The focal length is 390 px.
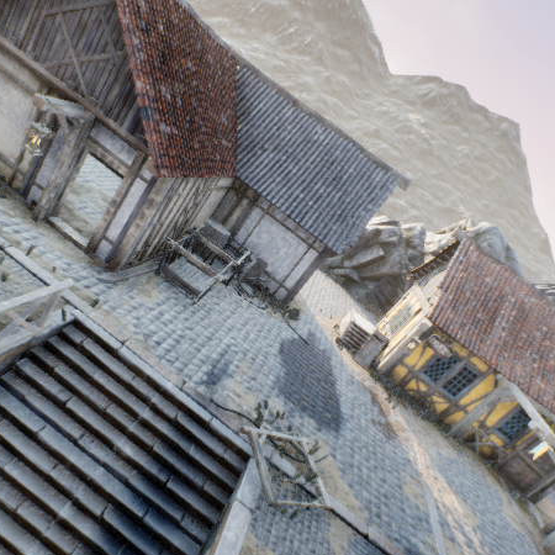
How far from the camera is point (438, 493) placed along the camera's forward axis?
35.5ft

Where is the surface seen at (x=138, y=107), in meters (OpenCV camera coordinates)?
(-2.90, -3.54, 8.09)

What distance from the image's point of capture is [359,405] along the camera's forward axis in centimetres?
1212

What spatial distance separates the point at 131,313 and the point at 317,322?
842 cm

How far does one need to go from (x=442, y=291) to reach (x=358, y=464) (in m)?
7.07

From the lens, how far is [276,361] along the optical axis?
11081 mm

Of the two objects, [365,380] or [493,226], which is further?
[493,226]

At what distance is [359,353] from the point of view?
15.1 m

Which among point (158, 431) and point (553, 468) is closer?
point (158, 431)

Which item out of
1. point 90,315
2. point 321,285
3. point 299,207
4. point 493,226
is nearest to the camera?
point 90,315

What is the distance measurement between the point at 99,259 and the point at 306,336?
734 centimetres

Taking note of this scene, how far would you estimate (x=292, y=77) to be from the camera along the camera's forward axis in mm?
74337

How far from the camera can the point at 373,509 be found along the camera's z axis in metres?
8.58

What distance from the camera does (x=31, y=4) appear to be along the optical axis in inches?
315

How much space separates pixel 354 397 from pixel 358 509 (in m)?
4.24

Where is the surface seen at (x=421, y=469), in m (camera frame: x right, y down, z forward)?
(4.01, 5.38, 11.31)

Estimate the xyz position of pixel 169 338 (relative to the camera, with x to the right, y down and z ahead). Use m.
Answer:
(-2.47, 1.38, 8.88)

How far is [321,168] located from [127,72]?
7.30 m

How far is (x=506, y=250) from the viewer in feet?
76.9

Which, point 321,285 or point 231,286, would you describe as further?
point 321,285

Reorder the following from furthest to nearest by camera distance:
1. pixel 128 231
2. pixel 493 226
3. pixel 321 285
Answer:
pixel 493 226, pixel 321 285, pixel 128 231

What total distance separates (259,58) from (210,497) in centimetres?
8110

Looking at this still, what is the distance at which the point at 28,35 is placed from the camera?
817cm
